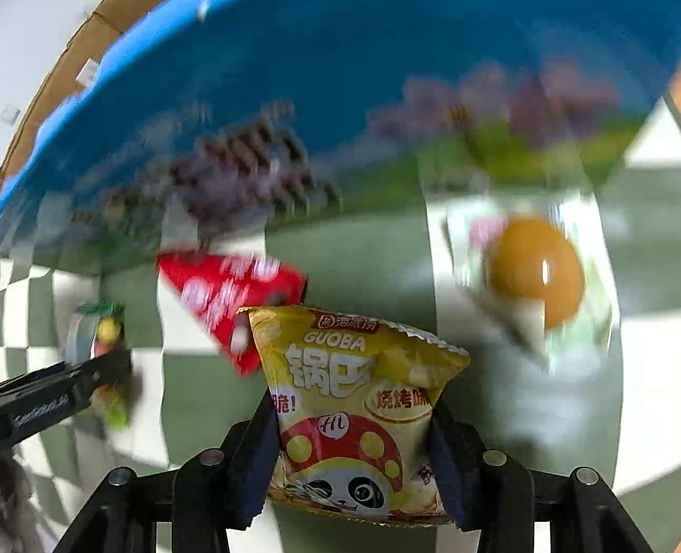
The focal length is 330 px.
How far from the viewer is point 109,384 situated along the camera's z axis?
16.1 centimetres

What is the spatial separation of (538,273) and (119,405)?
24.4cm

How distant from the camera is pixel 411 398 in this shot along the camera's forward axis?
89 millimetres

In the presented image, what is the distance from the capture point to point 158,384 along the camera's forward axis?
17.2 centimetres

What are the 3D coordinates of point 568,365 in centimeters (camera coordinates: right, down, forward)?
(9.4, 3.4, 10.8)

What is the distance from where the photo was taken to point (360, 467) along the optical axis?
84mm

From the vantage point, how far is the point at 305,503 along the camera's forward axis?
0.088 metres

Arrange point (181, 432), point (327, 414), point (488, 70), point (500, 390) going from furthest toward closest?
point (181, 432) → point (500, 390) → point (327, 414) → point (488, 70)

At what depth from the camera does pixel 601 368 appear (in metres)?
0.103

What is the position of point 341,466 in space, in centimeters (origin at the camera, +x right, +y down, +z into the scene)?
(0.0, 5.6, 8.5)

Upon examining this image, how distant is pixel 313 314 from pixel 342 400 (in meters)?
0.029

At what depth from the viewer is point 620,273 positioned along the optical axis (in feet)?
0.350

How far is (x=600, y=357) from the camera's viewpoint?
104mm

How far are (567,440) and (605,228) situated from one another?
0.096m

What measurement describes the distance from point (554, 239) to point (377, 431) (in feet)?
0.306

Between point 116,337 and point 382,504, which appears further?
point 116,337

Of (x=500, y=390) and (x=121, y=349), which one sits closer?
(x=500, y=390)

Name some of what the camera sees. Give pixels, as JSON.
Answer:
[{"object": "box", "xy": [355, 58]}]
